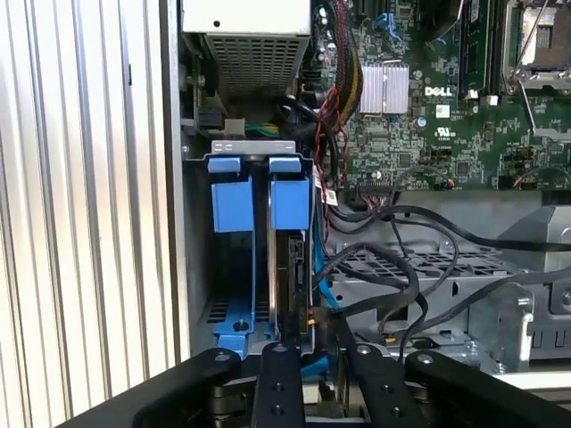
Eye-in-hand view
- nearest to cam (the point at (419, 89)|the disk at (292, 272)): The disk at (292, 272)
- the point at (79, 246) distance from lens: 33 cm
- line length the disk at (292, 272) to the point at (502, 255): 22 cm
